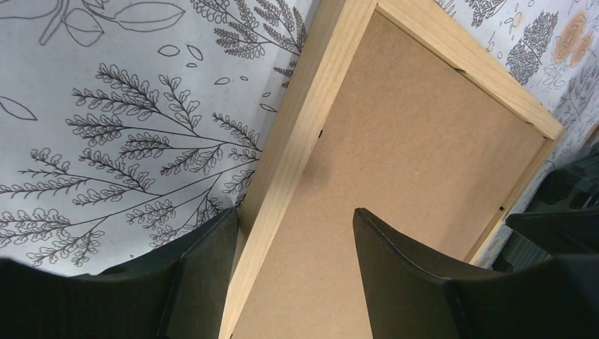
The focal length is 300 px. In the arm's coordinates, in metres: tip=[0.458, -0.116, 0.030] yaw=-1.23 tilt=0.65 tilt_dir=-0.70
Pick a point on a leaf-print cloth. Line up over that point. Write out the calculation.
Leaf-print cloth: pixel (144, 81)
Going straight down, the gripper lands at: (291, 205)
Offset right in the image ≈ -0.050 m
Offset up in the image ≈ 0.068 m
Image right, in the arm's axes = (cos(yaw), sin(yaw)) = (cos(-1.23), sin(-1.23)) = (0.334, -0.942)
Image up, in the arm's axes = (-sin(yaw), cos(yaw)) = (0.942, 0.334)
Move = offset right × image right + offset up × image up = -0.050 × (0.334, -0.942) + 0.068 × (0.942, 0.334) = (0.047, 0.070) m
New position = tip + move = (0.458, -0.116) + (0.047, 0.070) = (0.505, -0.046) m
Distance to move = √(0.047² + 0.070²) = 0.084 m
Lined up before the move (within 0.02 m)? 0.084 ≥ 0.02, so no
